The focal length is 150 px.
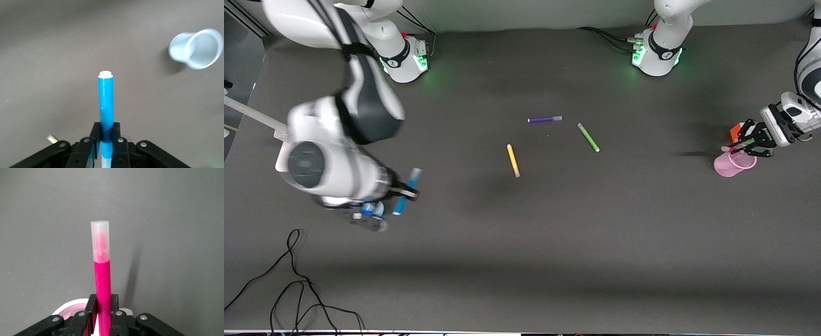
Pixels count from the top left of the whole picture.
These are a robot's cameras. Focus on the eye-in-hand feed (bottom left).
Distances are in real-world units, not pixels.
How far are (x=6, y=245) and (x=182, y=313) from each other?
1.189ft

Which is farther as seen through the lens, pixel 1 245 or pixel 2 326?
pixel 1 245

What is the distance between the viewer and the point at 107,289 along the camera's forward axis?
13.9 cm

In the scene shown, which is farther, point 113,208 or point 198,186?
point 198,186

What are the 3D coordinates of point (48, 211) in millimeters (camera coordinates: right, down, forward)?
(-143, -92, 335)

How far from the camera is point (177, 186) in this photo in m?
0.375

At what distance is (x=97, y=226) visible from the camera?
12.0 centimetres

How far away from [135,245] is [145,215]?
8.2 cm

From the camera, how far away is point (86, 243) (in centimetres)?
30.6

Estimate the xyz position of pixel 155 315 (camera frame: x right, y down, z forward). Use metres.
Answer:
(0.076, 0.111, 0.253)

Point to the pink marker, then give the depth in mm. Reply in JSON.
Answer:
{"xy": [102, 286], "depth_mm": 137}

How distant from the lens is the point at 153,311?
0.256m

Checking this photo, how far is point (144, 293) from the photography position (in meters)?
0.268

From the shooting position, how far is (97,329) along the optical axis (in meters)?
0.178

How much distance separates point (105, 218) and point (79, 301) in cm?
21.0

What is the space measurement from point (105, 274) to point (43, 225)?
246 millimetres

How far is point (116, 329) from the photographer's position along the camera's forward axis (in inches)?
3.62
